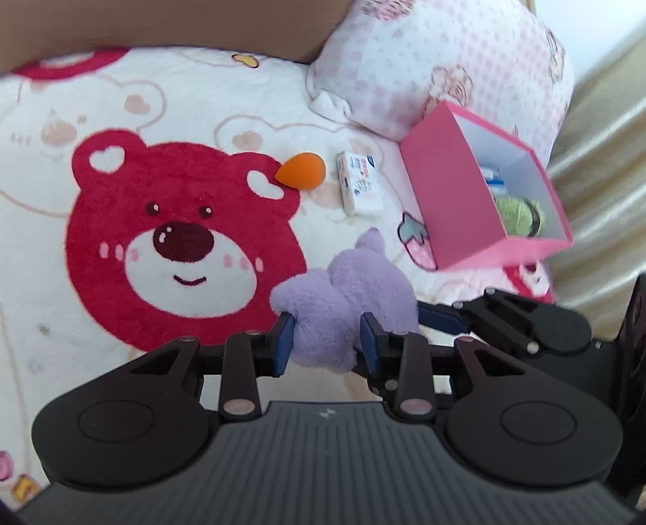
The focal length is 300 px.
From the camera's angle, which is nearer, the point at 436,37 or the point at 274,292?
the point at 274,292

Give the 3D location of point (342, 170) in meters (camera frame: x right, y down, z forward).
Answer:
(0.020, -0.093, 0.347)

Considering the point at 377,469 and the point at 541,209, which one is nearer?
the point at 377,469

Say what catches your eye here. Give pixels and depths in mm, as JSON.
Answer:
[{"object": "blue-and-white packet", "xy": [495, 178], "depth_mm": 504}]

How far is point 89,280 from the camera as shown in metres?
0.189

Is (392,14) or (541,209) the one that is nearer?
(392,14)

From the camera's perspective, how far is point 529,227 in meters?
0.419

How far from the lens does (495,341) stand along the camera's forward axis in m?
0.156

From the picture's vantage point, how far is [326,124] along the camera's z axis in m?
0.377

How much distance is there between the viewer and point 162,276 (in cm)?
22.2

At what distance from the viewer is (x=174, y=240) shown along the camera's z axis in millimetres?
238

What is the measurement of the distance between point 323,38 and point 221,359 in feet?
1.447

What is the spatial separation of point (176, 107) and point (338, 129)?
0.209 meters

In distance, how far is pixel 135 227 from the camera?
0.735 feet

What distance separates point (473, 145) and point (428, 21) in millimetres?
221

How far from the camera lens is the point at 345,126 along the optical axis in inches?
15.43

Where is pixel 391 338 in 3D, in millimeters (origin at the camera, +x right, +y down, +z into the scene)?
(25, 34, 110)

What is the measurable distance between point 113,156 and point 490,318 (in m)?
0.346
